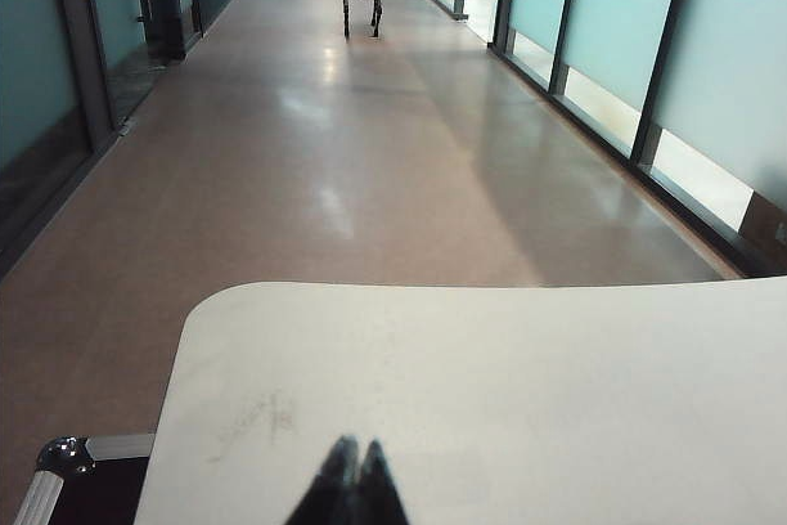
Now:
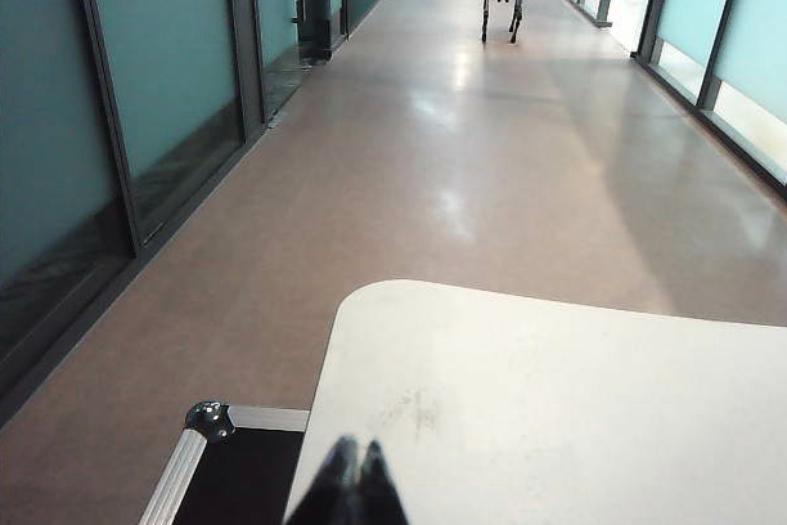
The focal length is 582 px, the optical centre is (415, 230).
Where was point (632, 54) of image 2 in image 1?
[488, 45]
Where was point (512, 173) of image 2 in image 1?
[385, 165]
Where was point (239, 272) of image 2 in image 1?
[99, 294]
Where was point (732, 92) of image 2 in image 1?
[579, 76]
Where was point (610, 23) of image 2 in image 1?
[466, 16]
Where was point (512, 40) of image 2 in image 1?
[375, 34]
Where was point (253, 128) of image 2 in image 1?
[102, 136]
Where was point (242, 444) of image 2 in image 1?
[104, 477]
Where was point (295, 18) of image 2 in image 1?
[140, 17]
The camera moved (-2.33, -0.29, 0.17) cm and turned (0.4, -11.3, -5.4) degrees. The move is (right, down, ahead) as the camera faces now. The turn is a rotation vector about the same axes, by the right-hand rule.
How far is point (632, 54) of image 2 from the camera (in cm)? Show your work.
Same point in image 1: (488, 45)
Lens distortion: small
Corrected for the turn = (488, 45) rotated by (-0.4, 11.3, 5.4) degrees = (627, 54)
Parallax in x = 627 - 632 = -5 px, too small to triangulate
Estimated depth ≈ 458.4 cm
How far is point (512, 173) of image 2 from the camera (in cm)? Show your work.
Same point in image 1: (385, 165)
Lens distortion: small
Corrected for the turn = (385, 165) rotated by (-0.4, 11.3, 5.4) degrees = (506, 171)
Parallax in x = 506 - 512 = -6 px, too small to triangulate
Estimated depth ≈ 254.8 cm
